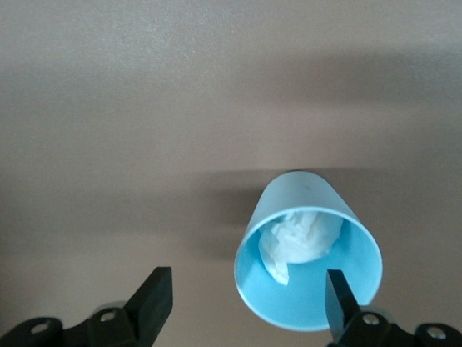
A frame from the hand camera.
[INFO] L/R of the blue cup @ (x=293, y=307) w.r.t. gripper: Right
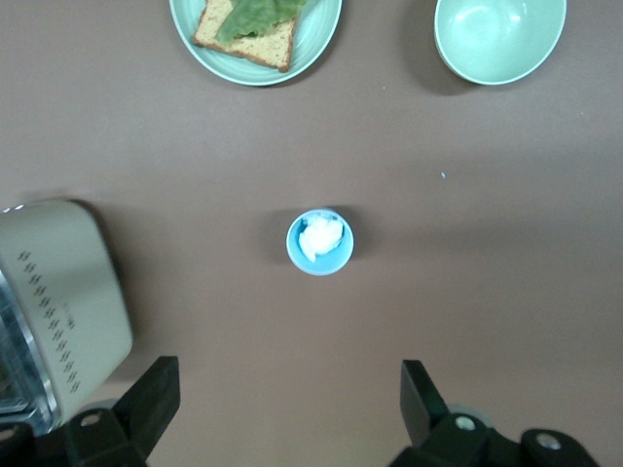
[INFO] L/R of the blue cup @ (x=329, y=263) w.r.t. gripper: Right
